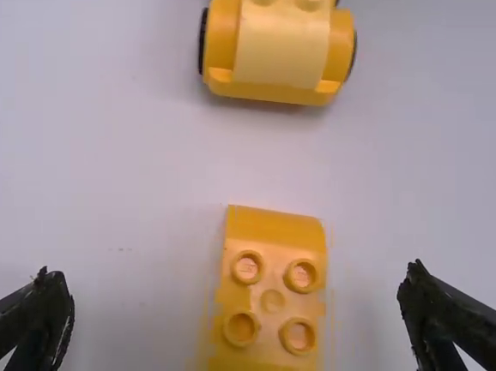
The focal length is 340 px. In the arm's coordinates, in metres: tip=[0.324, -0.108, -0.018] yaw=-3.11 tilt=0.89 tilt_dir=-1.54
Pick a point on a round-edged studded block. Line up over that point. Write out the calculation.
Round-edged studded block: at (273, 302)
Where the gripper would land: (230, 290)
Offset right in the picture ≈ 0.013 m
Offset up in the picture ≈ -0.002 m
Picture right, in the arm's axes = (cos(yaw), sin(yaw)) = (cos(-3.11), sin(-3.11)) = (-1.000, -0.032)
Picture up, in the arm's axes = (-sin(yaw), cos(yaw)) = (0.032, -1.000)
Move = offset right × picture right + offset up × picture up = 0.013 × (-1.000, -0.032) + (-0.002) × (0.032, -1.000) = (-0.013, 0.002) m
Target = tip + move = (0.324, -0.108) + (-0.013, 0.002) = (0.311, -0.106) m
Length of the move = √((-0.013)² + 0.002²) = 0.013 m
Lined up before moving (within 0.02 m)? 0.013 < 0.02, so yes
